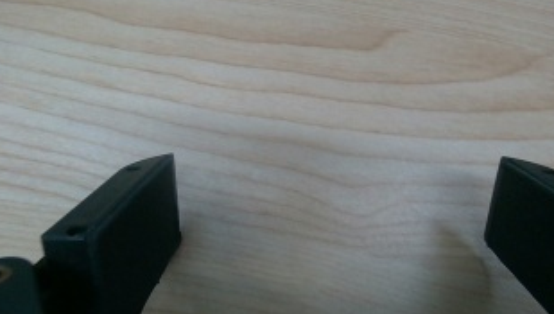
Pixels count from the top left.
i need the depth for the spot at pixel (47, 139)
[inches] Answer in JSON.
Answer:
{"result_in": 4.6}
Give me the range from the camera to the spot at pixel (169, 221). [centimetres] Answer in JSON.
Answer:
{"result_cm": 8.7}
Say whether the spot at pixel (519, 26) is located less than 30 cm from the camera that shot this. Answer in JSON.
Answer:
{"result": true}
